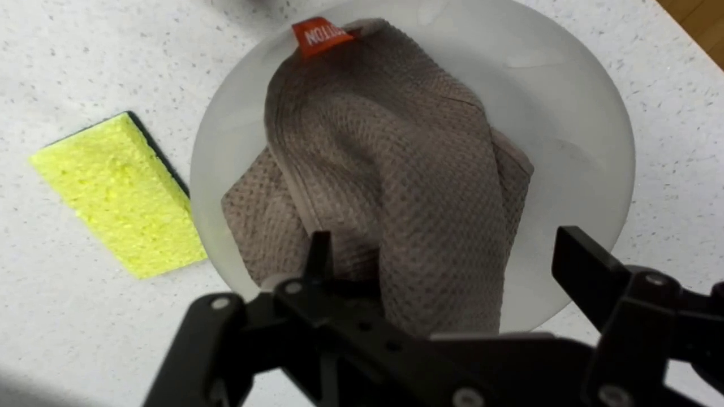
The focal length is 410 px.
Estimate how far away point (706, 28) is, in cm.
23.2
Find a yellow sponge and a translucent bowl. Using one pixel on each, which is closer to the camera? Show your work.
Yellow sponge: at (121, 195), depth ≈ 27.3 cm
Translucent bowl: at (588, 130), depth ≈ 17.6 cm
Depths: 17.6 < 27.3
Closer to the camera: translucent bowl
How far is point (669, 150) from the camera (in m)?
0.266
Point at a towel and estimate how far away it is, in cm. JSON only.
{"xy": [418, 152], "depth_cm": 16.6}
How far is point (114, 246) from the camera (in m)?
0.294
